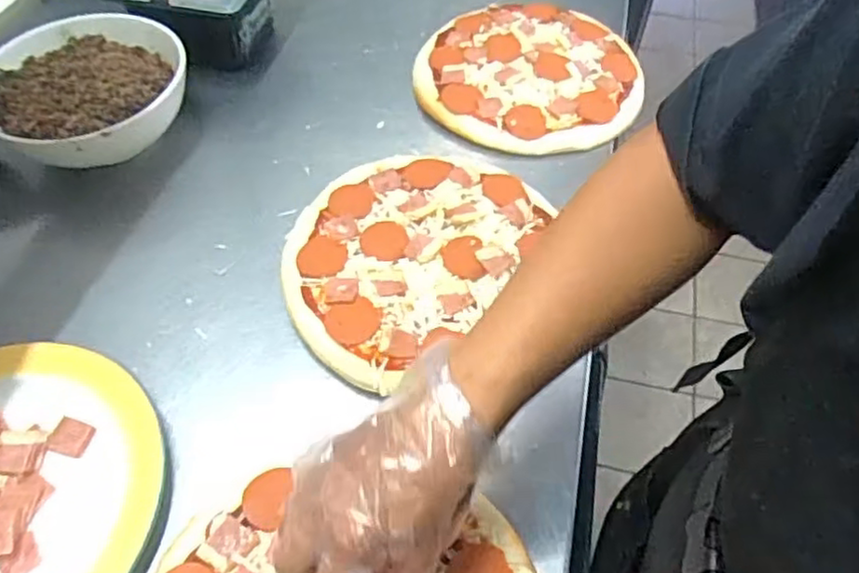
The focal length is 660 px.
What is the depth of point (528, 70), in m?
0.733
